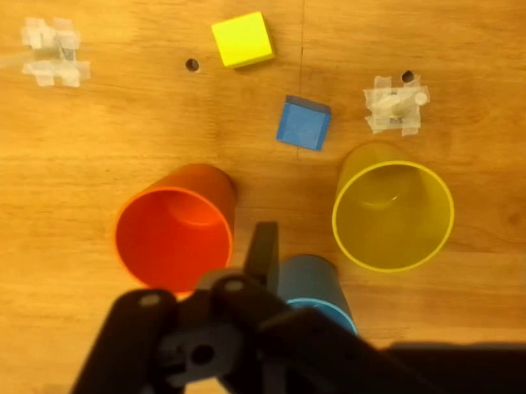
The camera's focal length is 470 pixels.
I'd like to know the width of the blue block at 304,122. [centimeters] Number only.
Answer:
3.4
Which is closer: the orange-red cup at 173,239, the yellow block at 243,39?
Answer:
yellow block
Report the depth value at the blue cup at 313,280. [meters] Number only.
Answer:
0.355
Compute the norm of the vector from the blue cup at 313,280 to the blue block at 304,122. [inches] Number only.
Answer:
4.6
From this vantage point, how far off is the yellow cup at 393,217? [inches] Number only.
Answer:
14.6
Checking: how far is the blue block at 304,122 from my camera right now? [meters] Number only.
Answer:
0.337
